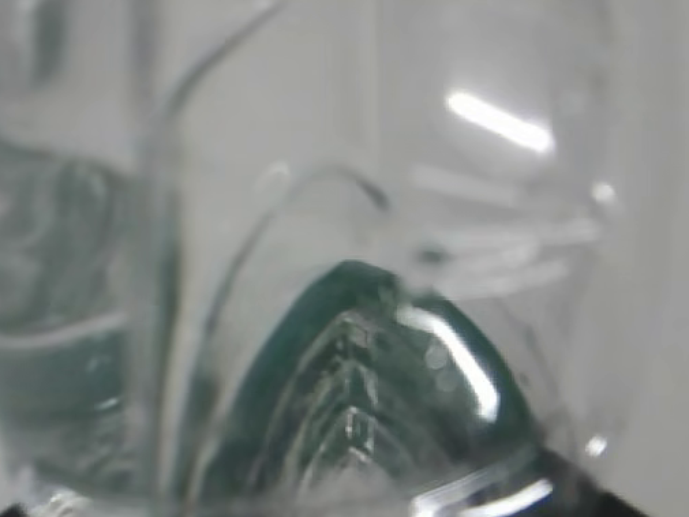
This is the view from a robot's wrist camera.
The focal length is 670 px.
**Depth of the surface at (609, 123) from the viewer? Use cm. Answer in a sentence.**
The distance from the camera to the surface at (609, 123) is 34.7 cm.

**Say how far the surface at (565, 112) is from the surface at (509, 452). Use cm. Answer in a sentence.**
Measured point to point, the surface at (565, 112) and the surface at (509, 452) are 29.0 cm apart.

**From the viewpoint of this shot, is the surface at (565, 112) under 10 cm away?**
nope

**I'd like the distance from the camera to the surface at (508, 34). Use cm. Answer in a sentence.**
From where the picture was taken, the surface at (508, 34) is about 34.7 cm away.

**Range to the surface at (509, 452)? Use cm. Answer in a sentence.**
The range from the camera to the surface at (509, 452) is 9.3 cm.

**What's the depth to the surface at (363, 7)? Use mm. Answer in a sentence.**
The surface at (363, 7) lies at roughly 341 mm from the camera.

